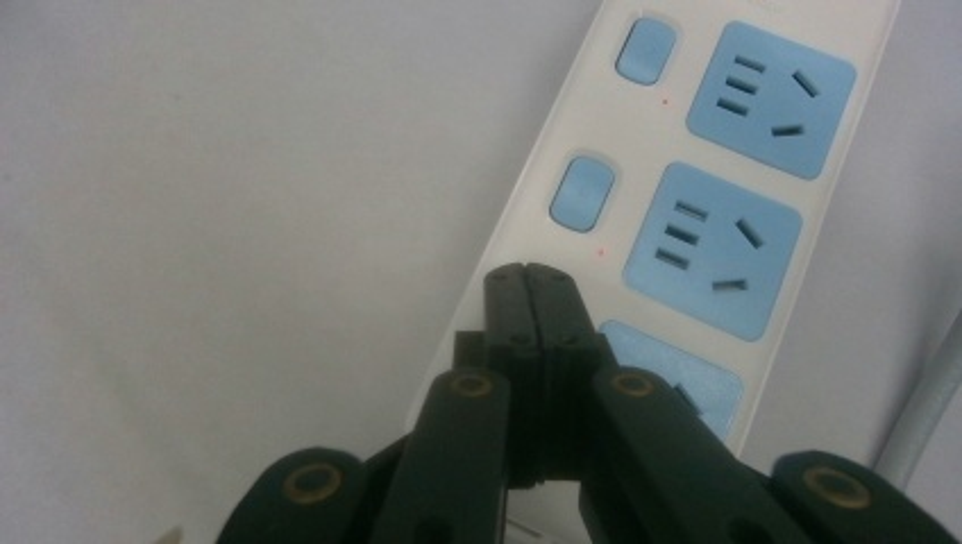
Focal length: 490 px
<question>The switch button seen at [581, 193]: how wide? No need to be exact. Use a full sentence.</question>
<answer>The switch button seen at [581, 193] has a width of 1 cm.</answer>
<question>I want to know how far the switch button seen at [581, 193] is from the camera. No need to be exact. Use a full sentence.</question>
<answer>The distance from the camera to the switch button seen at [581, 193] is 12 cm.</answer>
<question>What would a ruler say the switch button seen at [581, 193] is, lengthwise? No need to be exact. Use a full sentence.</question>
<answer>Based on the photo, the length of the switch button seen at [581, 193] is estimated at 2 cm.</answer>
